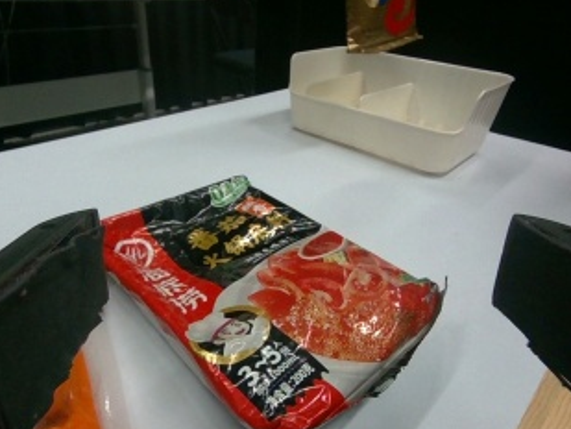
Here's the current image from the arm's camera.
The z-distance from the camera to point column 418, row 370 is 8.8 inches.
The segment joining point column 324, row 383 and point column 187, row 19 has a length of 99.1 inches.
Ranking point column 344, row 385 and point column 187, row 19 by depth, the farther comes out as point column 187, row 19.
